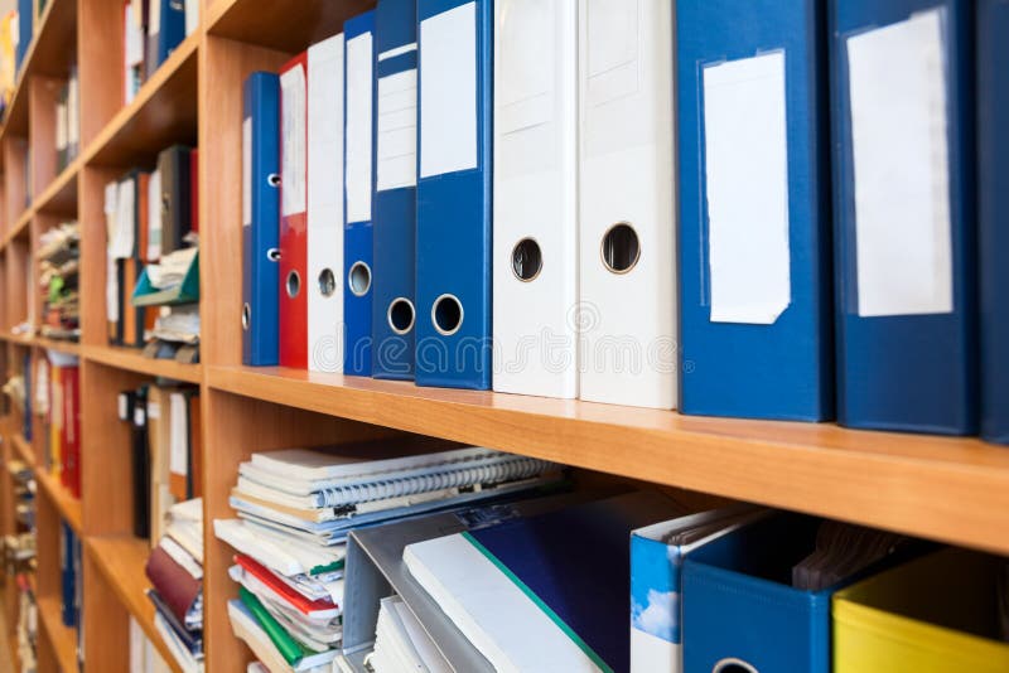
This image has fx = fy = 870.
Question: What would a ruler say the white sheet of paper located at (x=901, y=168) is, lengthwise? [cm]
Answer: 16.6 centimeters

Question: Judging by the image, how wide do you think the white sheet of paper located at (x=901, y=168) is? [cm]
Answer: 5.4 centimeters

Question: The file folder located at (x=358, y=193), length end to end? [cm]
Answer: 33.7 centimeters

Question: depth check: the white sheet of paper located at (x=901, y=168) vs the file folder located at (x=358, y=193), which is farther
Answer: the file folder

Question: If you measured straight from the white sheet of paper located at (x=901, y=168) to the book stack located at (x=61, y=281) with a ruler, what would you get? [cm]
Answer: 181.8 centimeters

